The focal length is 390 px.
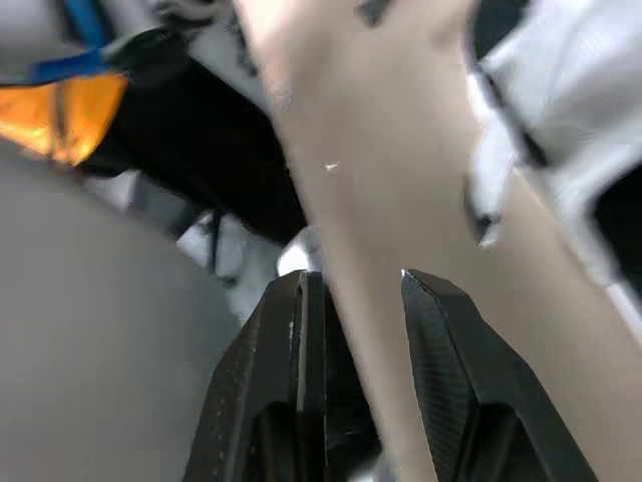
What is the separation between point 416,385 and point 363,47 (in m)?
0.240

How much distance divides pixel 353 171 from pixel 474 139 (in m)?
0.074

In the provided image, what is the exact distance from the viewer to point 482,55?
0.585 feet

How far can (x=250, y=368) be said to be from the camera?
0.061 meters

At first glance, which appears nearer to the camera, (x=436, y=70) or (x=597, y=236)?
(x=597, y=236)

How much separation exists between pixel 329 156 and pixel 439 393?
0.203m

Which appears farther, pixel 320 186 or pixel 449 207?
pixel 320 186

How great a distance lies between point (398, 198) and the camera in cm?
20.8

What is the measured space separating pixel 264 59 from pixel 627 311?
1.079ft

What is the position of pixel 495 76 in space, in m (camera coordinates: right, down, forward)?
(0.080, -0.078, 0.179)

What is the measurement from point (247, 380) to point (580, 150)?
0.516 feet

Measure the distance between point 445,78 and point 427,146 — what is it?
0.040 m

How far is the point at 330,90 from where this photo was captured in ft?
0.898

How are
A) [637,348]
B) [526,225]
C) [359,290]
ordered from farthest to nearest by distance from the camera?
[359,290] > [526,225] > [637,348]

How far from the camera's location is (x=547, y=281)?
0.150 metres

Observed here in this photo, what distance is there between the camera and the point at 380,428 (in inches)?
7.01

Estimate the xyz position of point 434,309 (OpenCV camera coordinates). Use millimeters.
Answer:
(22, 13, 76)

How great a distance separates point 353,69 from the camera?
26.3 centimetres

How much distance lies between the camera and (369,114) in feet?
0.790

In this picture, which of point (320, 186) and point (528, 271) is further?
point (320, 186)

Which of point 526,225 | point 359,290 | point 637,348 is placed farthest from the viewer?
point 359,290

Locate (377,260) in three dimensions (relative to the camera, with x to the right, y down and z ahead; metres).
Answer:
(0.029, 0.008, 0.205)

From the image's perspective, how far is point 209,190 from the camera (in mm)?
845
